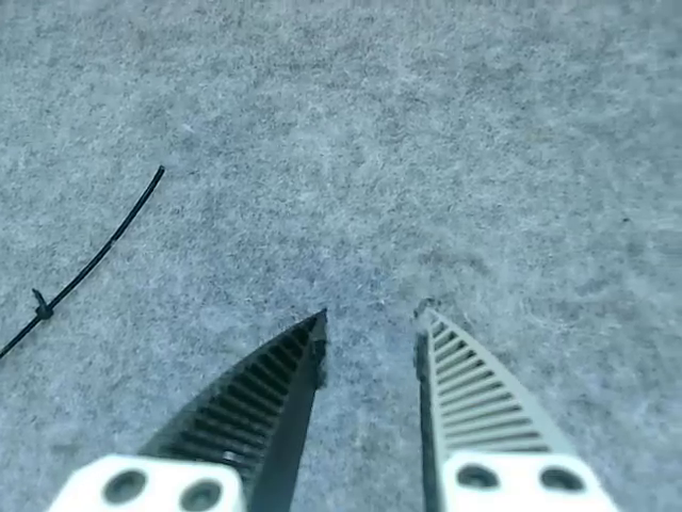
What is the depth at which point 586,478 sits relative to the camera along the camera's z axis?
0.074 metres

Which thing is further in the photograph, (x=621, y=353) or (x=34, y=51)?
(x=34, y=51)

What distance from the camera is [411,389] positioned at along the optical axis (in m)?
0.146

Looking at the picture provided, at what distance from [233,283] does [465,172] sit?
0.293 feet

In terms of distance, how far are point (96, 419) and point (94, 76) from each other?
0.150 m

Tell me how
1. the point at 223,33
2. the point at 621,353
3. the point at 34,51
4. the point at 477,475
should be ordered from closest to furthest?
the point at 477,475 → the point at 621,353 → the point at 223,33 → the point at 34,51

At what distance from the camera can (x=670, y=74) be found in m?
0.146

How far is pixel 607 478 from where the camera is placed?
0.127m

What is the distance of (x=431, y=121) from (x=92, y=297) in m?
0.146

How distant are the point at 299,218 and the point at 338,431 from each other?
0.073 metres

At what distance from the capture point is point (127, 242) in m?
0.192

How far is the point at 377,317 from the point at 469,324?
2.9 centimetres

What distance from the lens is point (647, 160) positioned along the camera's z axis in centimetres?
14.2

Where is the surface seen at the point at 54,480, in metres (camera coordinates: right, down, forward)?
(-0.104, 0.082, 0.175)

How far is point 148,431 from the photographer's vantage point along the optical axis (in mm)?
171

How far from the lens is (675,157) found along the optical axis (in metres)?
0.140

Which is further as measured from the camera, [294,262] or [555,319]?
[294,262]

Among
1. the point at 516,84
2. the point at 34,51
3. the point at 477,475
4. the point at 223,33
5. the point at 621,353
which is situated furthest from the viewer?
the point at 34,51

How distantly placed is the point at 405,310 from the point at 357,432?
40 millimetres

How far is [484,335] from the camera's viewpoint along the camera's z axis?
144 millimetres

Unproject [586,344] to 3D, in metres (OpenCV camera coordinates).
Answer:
(0.069, 0.025, 0.136)

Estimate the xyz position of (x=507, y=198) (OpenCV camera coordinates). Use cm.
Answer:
(5.2, -1.8, 15.2)

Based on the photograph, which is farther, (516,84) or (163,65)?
(163,65)
